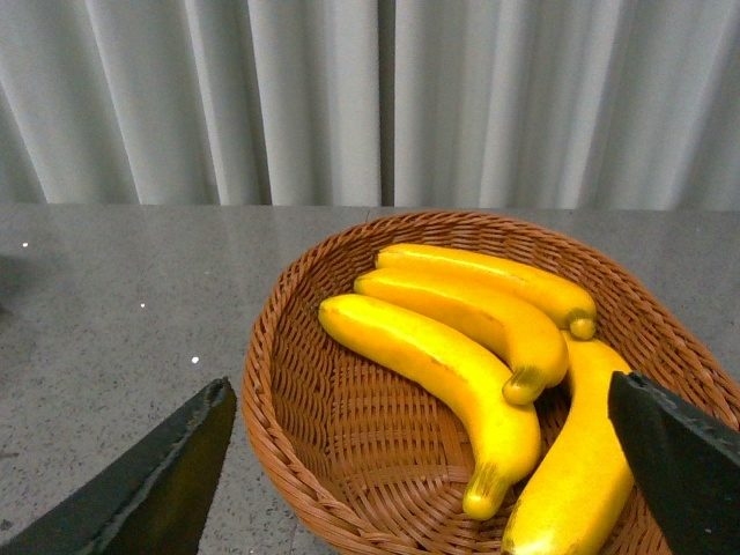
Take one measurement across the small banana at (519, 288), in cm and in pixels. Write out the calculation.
Actual size ~ 17.0 cm
Edge pixels: (393, 244), (596, 316)
Apparent size = sqrt((596 - 393)**2 + (316 - 244)**2) = 215 px
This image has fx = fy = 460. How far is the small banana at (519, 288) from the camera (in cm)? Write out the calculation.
Depth = focal length * actual size / apparent size = 460 * 17.0 / 215 = 36.4 cm
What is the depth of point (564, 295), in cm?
32.7
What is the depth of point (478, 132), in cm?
61.0
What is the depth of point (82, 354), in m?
0.363
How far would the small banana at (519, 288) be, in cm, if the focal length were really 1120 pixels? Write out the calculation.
Depth = focal length * actual size / apparent size = 1120 * 17.0 / 215 = 88.6 cm
